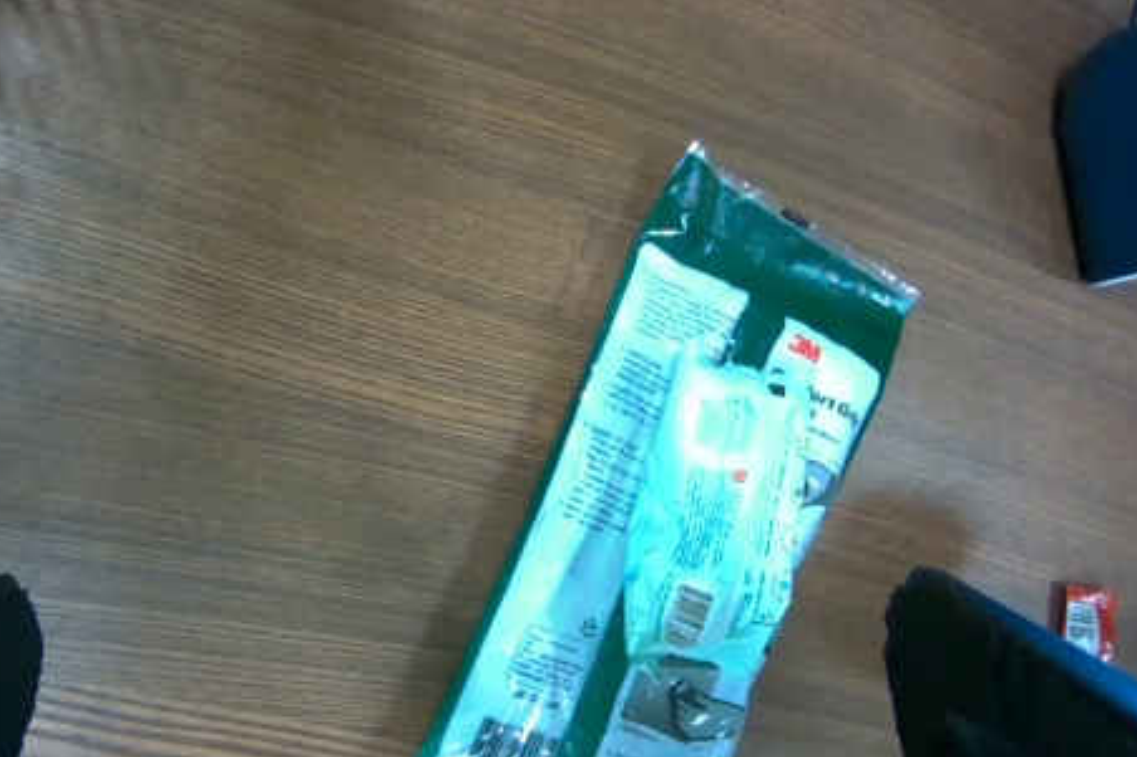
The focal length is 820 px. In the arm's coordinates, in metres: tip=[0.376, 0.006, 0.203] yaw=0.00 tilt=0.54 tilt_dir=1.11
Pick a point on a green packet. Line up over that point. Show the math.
Green packet: pixel (554, 710)
Spot straight below the gripper: (312, 432)
Error right in the picture ≈ 0.091 m
Error up in the picture ≈ -0.107 m
Picture right, in the arm's axes = (cos(yaw), sin(yaw)) = (cos(0.00), sin(0.00)) = (1.000, 0.000)
Picture up, in the arm's axes = (-sin(yaw), cos(yaw)) = (0.000, 1.000)
Move = error right × picture right + error up × picture up = 0.091 × (1.000, 0.000) + (-0.107) × (0.000, 1.000) = (0.091, -0.107) m
Goal = tip + move = (0.376, 0.006) + (0.091, -0.107) = (0.467, -0.101) m
Distance to move = √(0.091² + (-0.107)²) = 0.140 m
Lined up before the move (within 0.02 m)? 0.140 ≥ 0.02, so no
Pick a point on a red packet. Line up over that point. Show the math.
Red packet: pixel (1085, 602)
Spot straight below the gripper: (312, 432)
Error right in the picture ≈ 0.379 m
Error up in the picture ≈ -0.092 m
Picture right, in the arm's axes = (cos(yaw), sin(yaw)) = (cos(0.00), sin(0.00)) = (1.000, 0.000)
Picture up, in the arm's axes = (-sin(yaw), cos(yaw)) = (0.000, 1.000)
Move = error right × picture right + error up × picture up = 0.379 × (1.000, 0.000) + (-0.092) × (0.000, 1.000) = (0.379, -0.092) m
Goal = tip + move = (0.376, 0.006) + (0.379, -0.092) = (0.755, -0.086) m
Distance to move = √(0.379² + (-0.092)²) = 0.390 m
Lined up before the move (within 0.02 m)? 0.390 ≥ 0.02, so no
